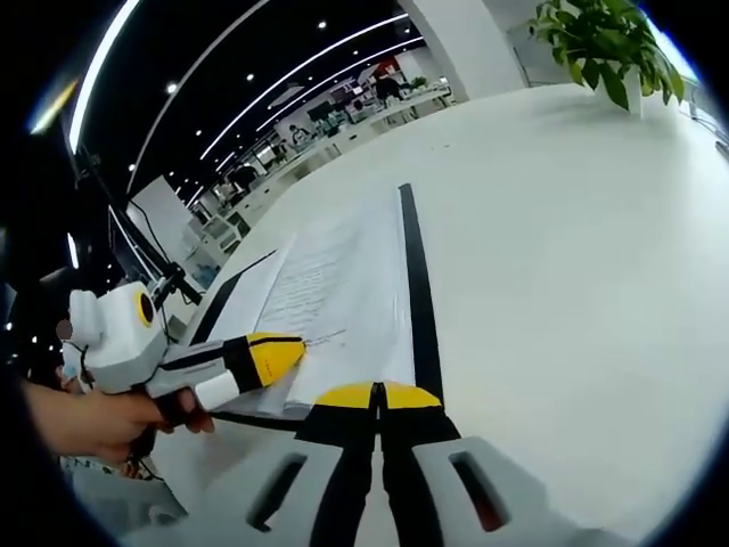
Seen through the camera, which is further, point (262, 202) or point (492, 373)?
point (262, 202)

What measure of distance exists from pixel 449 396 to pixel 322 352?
97mm

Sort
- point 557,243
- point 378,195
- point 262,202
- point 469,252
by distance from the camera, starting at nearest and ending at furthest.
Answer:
point 557,243, point 469,252, point 378,195, point 262,202

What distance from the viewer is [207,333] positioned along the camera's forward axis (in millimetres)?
362

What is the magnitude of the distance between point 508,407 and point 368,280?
0.15m

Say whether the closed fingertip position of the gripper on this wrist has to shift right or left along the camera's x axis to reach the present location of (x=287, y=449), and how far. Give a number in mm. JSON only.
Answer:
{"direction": "left", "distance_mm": 29}

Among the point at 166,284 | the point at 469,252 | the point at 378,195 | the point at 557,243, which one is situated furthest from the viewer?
the point at 166,284

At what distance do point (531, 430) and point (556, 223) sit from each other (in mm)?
157

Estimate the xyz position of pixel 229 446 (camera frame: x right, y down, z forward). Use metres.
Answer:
(-0.139, 0.161, 0.158)

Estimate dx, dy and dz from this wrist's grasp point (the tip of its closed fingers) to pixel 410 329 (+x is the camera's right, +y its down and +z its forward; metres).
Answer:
(0.020, -0.029, 0.027)

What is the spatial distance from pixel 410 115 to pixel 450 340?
191.27 inches

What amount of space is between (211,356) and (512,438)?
204 millimetres

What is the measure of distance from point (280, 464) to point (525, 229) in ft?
0.70

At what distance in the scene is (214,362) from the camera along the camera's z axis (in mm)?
137

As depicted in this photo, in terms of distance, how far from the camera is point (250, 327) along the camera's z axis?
266 millimetres

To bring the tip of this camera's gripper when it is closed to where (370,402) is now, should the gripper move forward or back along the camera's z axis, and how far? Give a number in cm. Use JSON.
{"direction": "back", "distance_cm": 3.6}

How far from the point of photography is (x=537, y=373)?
99 millimetres

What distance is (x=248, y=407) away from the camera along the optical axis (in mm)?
167

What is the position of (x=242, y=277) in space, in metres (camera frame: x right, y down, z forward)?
(-0.278, -0.003, 0.453)

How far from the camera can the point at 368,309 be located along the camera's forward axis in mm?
181

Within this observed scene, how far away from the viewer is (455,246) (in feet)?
0.65

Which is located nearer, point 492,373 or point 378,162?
point 492,373

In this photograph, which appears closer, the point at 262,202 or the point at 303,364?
the point at 303,364

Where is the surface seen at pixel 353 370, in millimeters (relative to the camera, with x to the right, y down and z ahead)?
(-13, 59, 146)

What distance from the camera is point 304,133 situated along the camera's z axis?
5.06 m

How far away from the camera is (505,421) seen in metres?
0.09

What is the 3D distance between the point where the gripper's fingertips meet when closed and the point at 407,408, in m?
0.04
